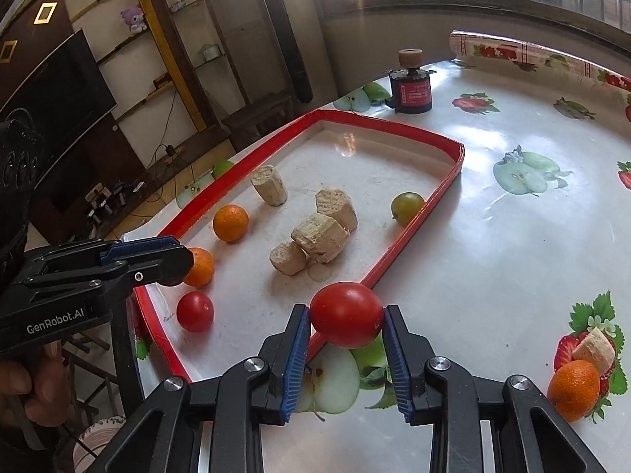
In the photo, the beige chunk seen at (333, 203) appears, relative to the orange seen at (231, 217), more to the right.
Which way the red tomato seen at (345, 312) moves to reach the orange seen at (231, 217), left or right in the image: left.
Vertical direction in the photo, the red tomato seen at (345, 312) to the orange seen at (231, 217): up.
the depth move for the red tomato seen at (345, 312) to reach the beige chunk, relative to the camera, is farther
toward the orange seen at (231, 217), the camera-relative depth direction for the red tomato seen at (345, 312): farther
